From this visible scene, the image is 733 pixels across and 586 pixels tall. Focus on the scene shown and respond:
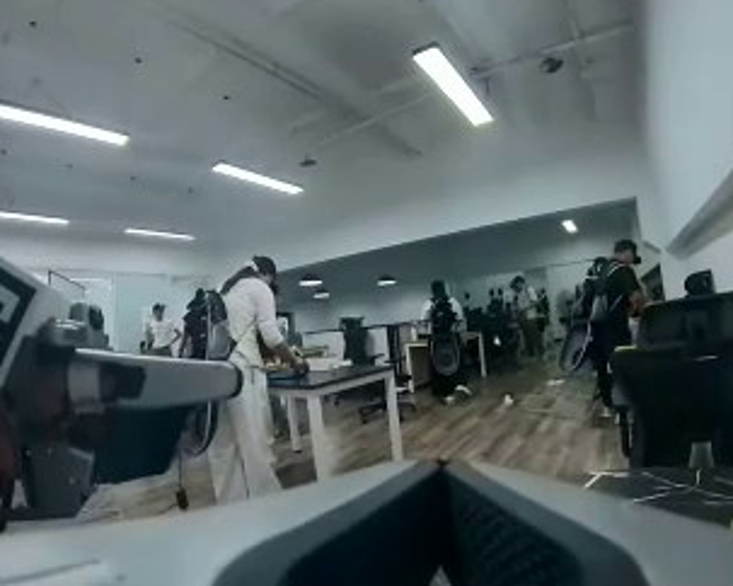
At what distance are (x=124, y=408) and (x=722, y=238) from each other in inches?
104.50

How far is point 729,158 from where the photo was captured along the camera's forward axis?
3.034 feet

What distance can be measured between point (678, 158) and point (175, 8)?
12.382 ft

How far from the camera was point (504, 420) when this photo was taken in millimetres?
3232

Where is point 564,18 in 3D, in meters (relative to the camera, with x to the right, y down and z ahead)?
(1.421, -2.137, 2.102)

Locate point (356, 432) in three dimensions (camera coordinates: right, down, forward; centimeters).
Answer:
(-12.4, 136.3, 351.3)

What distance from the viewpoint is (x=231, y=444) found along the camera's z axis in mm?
1938

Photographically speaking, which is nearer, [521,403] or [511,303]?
[521,403]

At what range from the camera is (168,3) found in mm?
2233

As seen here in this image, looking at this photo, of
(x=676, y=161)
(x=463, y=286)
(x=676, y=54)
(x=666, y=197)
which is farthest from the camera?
(x=463, y=286)

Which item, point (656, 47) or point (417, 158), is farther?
point (417, 158)

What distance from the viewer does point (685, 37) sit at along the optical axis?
3.364ft

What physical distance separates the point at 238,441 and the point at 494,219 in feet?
11.631

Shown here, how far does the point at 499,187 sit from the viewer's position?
4.032 m

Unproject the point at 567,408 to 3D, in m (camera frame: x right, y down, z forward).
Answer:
(1.928, 1.165, 3.142)

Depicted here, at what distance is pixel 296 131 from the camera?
432.5cm

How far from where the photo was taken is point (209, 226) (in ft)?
20.379

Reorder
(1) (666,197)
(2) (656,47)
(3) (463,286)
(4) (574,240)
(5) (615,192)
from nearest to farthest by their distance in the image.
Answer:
(2) (656,47) → (1) (666,197) → (5) (615,192) → (4) (574,240) → (3) (463,286)

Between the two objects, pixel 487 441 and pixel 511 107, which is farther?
pixel 511 107

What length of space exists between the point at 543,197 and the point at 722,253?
2357mm

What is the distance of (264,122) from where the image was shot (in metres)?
4.080

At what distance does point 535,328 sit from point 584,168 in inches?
89.16

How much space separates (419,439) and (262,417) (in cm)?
160.0
